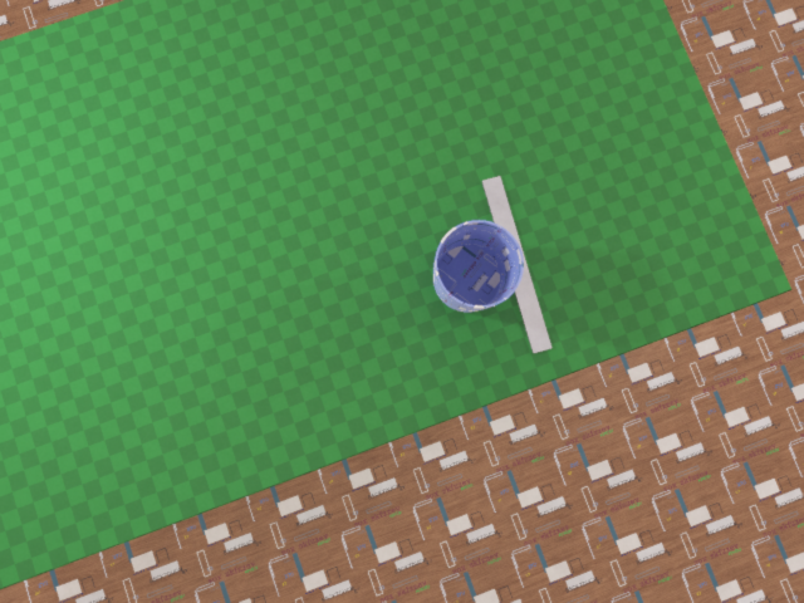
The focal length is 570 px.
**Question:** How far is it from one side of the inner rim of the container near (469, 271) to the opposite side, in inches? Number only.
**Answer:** 3.8

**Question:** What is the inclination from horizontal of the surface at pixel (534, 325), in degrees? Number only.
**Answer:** 1

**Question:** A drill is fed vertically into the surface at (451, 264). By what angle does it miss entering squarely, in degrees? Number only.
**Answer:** 0

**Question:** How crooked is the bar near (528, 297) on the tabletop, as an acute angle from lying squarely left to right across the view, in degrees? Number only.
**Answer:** 75

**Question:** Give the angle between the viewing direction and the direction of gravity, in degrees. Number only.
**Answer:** 6

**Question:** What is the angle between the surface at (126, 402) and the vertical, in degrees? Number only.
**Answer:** 90

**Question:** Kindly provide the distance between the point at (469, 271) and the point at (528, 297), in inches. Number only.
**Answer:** 3.3

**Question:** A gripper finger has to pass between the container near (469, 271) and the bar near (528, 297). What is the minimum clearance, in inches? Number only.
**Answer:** 0.4

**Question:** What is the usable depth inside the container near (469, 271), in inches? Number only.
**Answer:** 4.2

